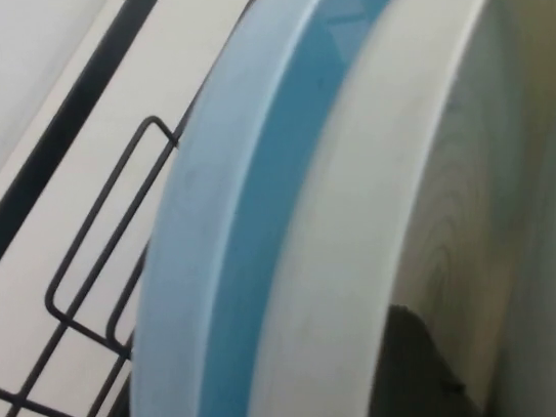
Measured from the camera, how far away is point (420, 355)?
93 mm

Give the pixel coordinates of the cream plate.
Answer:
(343,277)

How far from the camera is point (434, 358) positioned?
93 mm

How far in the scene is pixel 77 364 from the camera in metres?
0.33

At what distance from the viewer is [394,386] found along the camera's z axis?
0.270 ft

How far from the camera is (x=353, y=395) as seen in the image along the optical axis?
7.0 cm

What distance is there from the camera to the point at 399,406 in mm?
78
